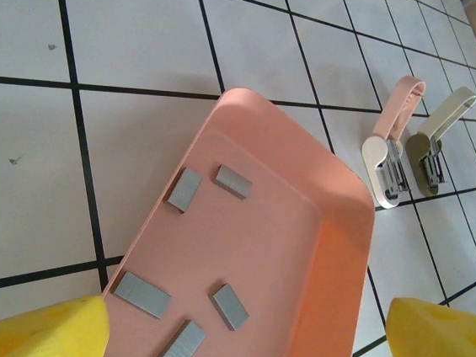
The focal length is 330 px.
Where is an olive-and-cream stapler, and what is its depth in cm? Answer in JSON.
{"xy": [430, 152], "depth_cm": 34.5}
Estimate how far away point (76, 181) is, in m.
0.172
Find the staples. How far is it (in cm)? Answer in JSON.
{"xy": [229, 306], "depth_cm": 19.3}
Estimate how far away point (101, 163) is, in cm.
18.2
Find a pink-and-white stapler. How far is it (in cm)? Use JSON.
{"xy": [387, 161], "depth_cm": 29.9}
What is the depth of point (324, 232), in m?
0.250
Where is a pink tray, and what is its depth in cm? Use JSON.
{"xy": [345, 241], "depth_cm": 23.0}
